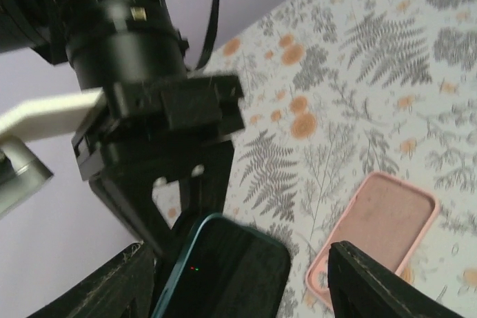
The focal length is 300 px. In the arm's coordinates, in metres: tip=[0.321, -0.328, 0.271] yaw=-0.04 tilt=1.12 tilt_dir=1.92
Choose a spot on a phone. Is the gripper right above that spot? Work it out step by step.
Phone: at (227, 279)
Going straight down, the gripper lands at: (420, 306)
Error right in the image ~ -0.048 m
Error up in the image ~ 0.004 m
Image right, in the arm's axes = (cos(yaw), sin(yaw)) = (cos(-0.04), sin(-0.04)) = (0.999, -0.040)
Image up, in the arm's axes = (-sin(yaw), cos(yaw)) = (0.040, 0.999)
Move = error right * image right + error up * image up = -0.048 * (0.999, -0.040) + 0.004 * (0.040, 0.999) = (-0.048, 0.006) m
Target = tip + move = (0.321, -0.328) + (-0.048, 0.006) = (0.273, -0.322) m
Length of the move = sqrt((-0.048)**2 + 0.006**2) = 0.048 m
Lined up (within 0.02 m)? 0.048 >= 0.02, so no
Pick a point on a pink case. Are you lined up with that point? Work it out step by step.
Pink case: at (386, 194)
Going straight down, the gripper lands at: (420, 306)
Error right in the image ~ -0.001 m
Error up in the image ~ 0.108 m
Image right, in the arm's axes = (cos(yaw), sin(yaw)) = (cos(-0.04), sin(-0.04)) = (0.999, -0.040)
Image up, in the arm's axes = (-sin(yaw), cos(yaw)) = (0.040, 0.999)
Move = error right * image right + error up * image up = -0.001 * (0.999, -0.040) + 0.108 * (0.040, 0.999) = (0.003, 0.108) m
Target = tip + move = (0.321, -0.328) + (0.003, 0.108) = (0.324, -0.220) m
Length of the move = sqrt(0.003**2 + 0.108**2) = 0.108 m
Lined up (within 0.02 m)? 0.108 >= 0.02, so no
